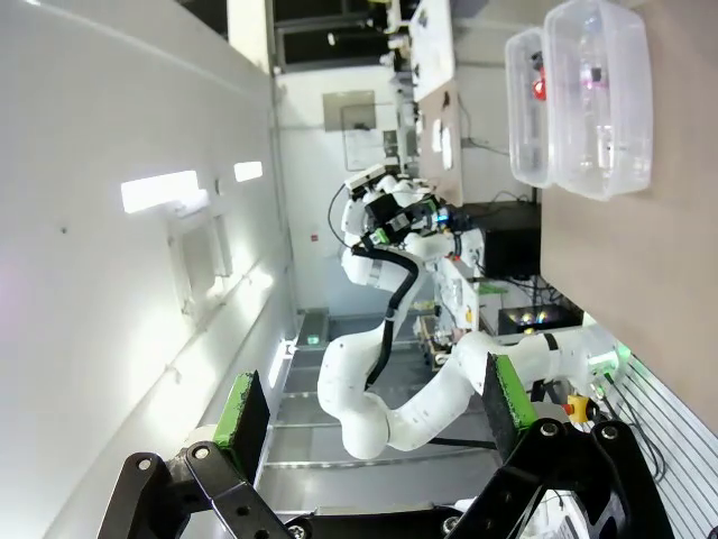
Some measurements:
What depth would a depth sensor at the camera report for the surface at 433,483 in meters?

3.62 m.

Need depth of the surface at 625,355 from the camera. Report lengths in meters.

0.82 m.

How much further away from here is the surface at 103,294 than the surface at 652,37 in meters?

1.28 m.

